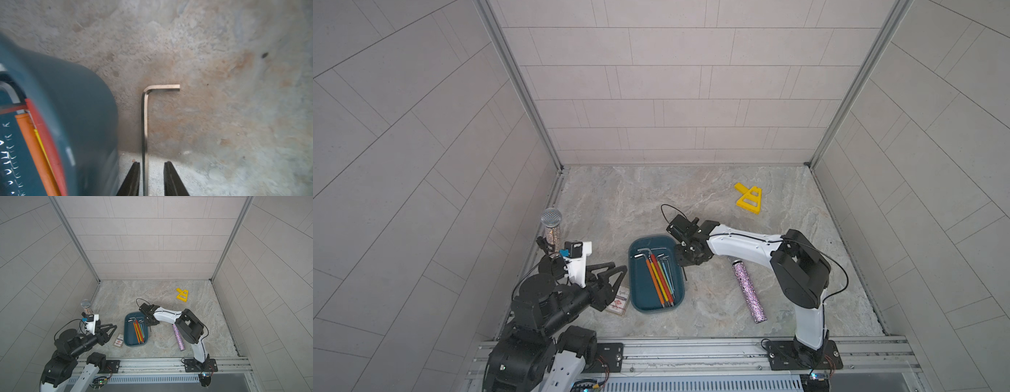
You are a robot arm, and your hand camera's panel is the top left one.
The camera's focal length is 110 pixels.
1. how far between the point at x=196, y=68 and the point at x=247, y=120
In inches, please. No need to be exact. Return JSON.
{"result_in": 2}
2. Taking 7 in as the threshold, is the point at x=181, y=114 beyond it from the camera? Return JSON.
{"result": false}
3. Depth estimate for the bare steel L-shaped hex key seen at x=144, y=127, please. In inches, please. No need to be exact. Return JSON.
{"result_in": 4}
